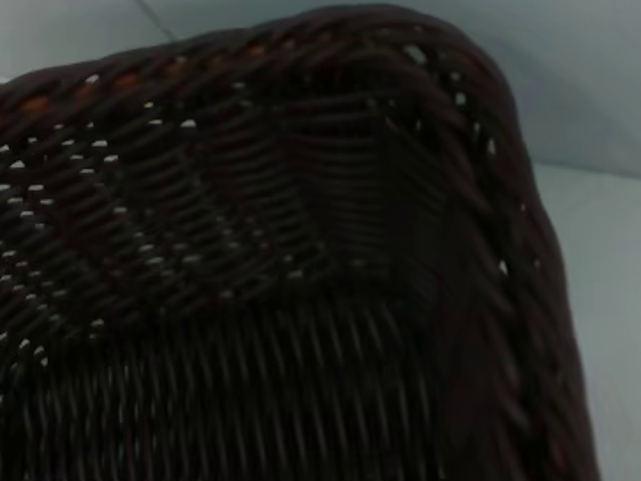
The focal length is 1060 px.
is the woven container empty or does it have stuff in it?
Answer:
looks empty
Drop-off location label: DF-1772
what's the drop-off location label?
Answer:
DF-1772
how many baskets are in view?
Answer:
one
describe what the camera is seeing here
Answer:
A close, slightly blurry view into a dark brown wicker basket with a braided rim, sitting on a pale surface.
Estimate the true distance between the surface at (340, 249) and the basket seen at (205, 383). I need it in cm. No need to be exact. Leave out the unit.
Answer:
7
